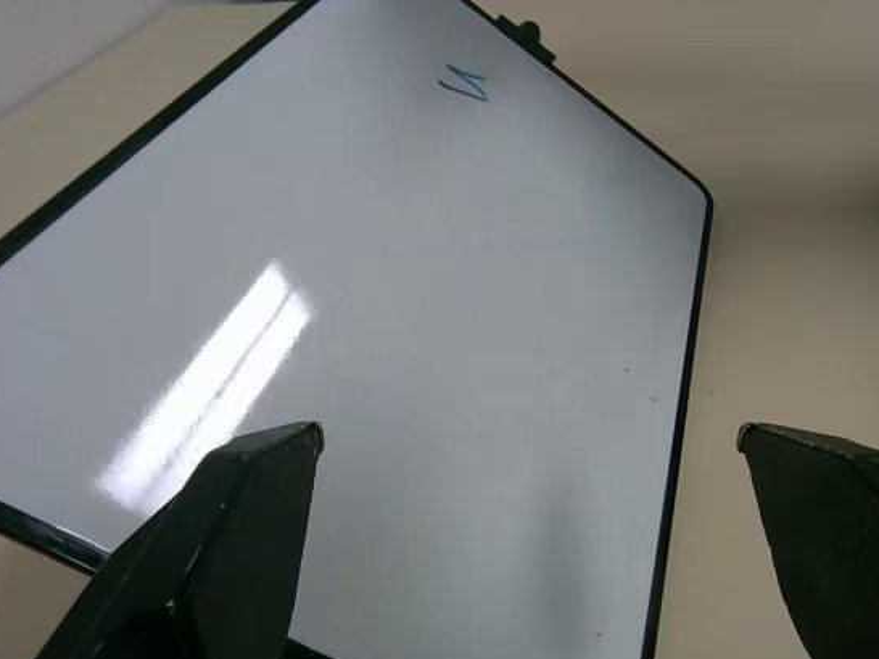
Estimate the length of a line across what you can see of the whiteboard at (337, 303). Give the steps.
Physical size: about 20.6 cm
Edges: (95, 187), (675, 465)
Size in pixels = sqrt((675 - 95)^2 + (465 - 187)^2) = 643 px
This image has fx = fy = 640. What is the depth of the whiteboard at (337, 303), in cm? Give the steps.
Distance = focal length * physical size / size in pixels = 640 * 20.6 / 643 = 20.5 cm
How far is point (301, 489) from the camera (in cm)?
9.4
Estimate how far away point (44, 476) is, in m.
0.14
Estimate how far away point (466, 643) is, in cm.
17.0
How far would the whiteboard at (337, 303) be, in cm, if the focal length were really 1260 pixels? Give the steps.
Distance = focal length * physical size / size in pixels = 1260 * 20.6 / 643 = 40.4 cm
